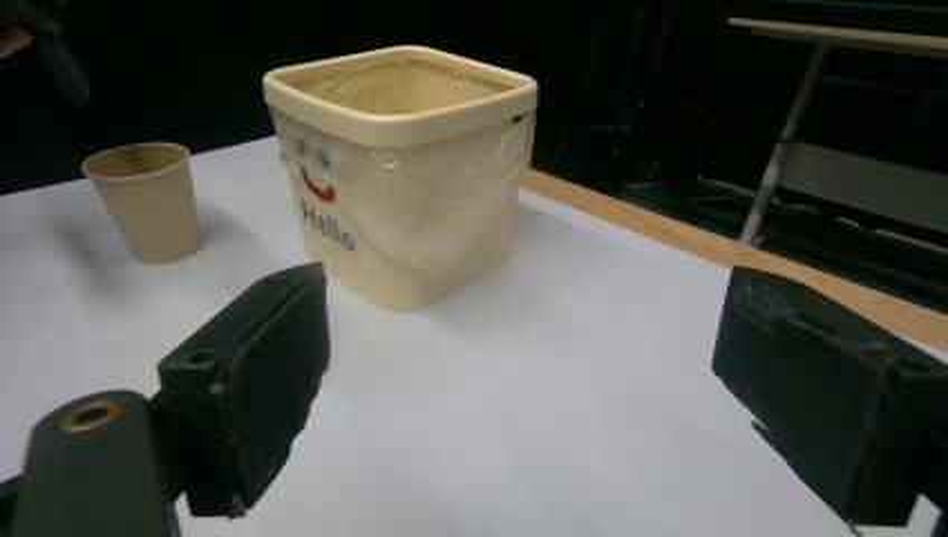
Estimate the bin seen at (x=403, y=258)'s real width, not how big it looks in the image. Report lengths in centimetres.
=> about 18.4cm
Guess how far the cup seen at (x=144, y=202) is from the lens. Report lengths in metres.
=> about 0.366m
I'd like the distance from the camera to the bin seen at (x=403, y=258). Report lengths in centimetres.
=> about 33.2cm
